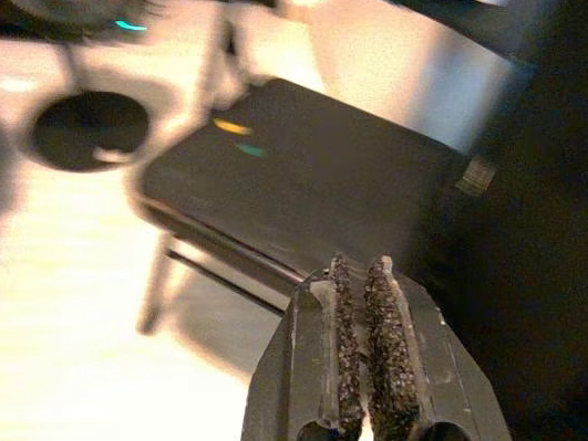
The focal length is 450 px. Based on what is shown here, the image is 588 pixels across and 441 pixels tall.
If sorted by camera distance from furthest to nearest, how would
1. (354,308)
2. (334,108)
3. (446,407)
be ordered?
(334,108)
(354,308)
(446,407)

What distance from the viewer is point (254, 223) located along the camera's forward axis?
571mm

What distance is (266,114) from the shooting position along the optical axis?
79.6 centimetres

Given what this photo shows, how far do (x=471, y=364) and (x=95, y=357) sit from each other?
2.930ft

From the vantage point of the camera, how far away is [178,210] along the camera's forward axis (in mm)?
589

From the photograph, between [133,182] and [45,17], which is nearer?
[133,182]

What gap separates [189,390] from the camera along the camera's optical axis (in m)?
0.809

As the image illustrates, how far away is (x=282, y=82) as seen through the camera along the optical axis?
2.762ft

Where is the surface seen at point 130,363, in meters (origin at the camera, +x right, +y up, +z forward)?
(-0.301, -0.263, 0.837)

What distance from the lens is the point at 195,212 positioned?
22.91 inches

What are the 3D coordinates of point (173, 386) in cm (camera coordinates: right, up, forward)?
(-21.6, -29.8, 81.2)

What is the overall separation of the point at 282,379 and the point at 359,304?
31 millimetres

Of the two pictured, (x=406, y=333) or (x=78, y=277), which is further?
(x=78, y=277)

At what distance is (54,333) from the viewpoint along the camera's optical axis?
33.87 inches

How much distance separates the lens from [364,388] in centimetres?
8.2

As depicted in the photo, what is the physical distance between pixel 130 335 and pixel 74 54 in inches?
31.55

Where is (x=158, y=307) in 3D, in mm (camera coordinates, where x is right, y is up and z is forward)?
(-270, -175, 912)

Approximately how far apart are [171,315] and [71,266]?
24.3cm

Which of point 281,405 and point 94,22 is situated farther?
point 94,22

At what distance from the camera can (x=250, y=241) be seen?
54.8 centimetres

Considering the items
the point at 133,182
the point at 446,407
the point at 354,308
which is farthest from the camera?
the point at 133,182
